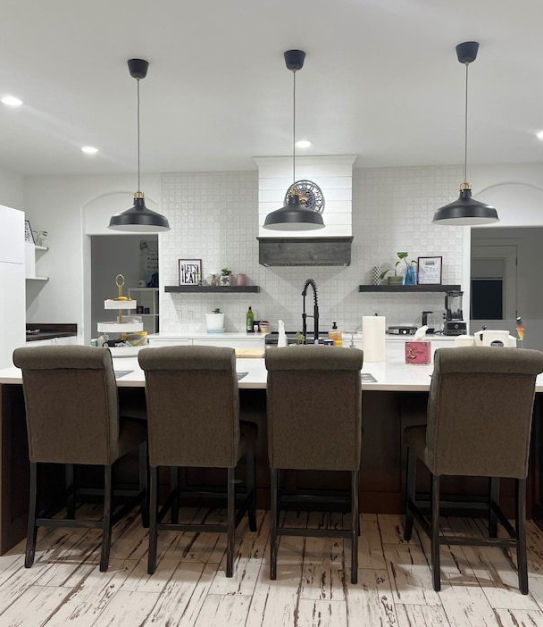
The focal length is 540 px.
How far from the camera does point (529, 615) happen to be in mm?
2152

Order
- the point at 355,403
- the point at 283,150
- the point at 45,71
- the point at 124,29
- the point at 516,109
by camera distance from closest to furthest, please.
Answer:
the point at 355,403 → the point at 124,29 → the point at 45,71 → the point at 516,109 → the point at 283,150

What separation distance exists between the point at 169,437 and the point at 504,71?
2991 mm

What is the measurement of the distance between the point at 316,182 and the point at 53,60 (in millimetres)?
2872

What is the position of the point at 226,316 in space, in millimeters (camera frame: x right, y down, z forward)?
(-516, 37, 6142)

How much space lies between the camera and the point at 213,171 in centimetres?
605

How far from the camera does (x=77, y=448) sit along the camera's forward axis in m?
2.51

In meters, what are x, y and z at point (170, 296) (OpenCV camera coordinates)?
(-1.17, -0.20, 6.19)

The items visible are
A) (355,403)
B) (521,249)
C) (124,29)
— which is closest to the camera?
(355,403)

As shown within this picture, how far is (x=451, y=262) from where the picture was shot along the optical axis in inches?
228

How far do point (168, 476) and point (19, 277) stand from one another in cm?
287

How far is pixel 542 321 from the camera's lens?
6914 millimetres

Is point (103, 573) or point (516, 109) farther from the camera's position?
point (516, 109)

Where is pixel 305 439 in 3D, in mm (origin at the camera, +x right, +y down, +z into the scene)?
(154, 568, 2406)

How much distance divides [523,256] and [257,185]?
142 inches

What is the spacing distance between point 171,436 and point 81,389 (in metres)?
0.47

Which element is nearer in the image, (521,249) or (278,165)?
(278,165)

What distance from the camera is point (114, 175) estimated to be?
6182 millimetres

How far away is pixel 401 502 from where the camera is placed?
3.03m

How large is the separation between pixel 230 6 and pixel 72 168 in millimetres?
3789

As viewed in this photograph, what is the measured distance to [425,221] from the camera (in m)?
5.82

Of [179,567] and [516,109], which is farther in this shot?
[516,109]

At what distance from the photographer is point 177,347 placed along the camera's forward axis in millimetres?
2380
